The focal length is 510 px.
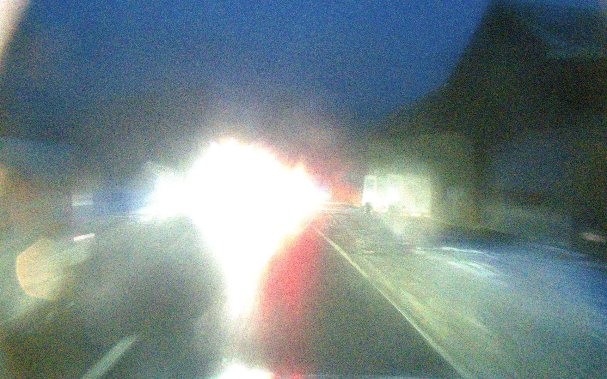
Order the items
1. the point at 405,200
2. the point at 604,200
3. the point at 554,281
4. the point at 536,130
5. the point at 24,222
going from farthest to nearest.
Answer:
the point at 405,200, the point at 536,130, the point at 604,200, the point at 554,281, the point at 24,222

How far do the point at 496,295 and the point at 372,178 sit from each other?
24.9 meters

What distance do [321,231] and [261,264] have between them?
774 cm

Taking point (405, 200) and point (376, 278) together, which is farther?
point (405, 200)

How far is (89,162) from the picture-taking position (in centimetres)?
647

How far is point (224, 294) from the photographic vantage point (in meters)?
7.36

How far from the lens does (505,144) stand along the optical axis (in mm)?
21468

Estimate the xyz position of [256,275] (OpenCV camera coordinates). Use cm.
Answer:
(-90, 146, 881)

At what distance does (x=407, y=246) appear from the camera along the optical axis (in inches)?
524

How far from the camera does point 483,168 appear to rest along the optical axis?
23.0 metres

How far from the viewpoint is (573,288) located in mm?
7062

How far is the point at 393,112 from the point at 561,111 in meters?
15.3

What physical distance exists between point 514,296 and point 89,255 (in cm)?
549

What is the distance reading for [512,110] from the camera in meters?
19.9

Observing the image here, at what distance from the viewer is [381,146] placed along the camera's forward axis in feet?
121

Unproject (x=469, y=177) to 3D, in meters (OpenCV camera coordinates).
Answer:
(7.36, -0.38, 23.38)

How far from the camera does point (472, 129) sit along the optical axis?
23120mm

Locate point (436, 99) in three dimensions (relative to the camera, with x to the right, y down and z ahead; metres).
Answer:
(6.81, -4.39, 27.23)

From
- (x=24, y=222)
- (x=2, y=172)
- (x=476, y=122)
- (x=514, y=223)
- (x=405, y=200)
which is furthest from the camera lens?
(x=405, y=200)

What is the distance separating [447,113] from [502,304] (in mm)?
20405

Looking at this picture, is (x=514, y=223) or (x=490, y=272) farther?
(x=514, y=223)

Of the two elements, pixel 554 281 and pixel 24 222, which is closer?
pixel 24 222

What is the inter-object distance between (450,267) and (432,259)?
1.00m
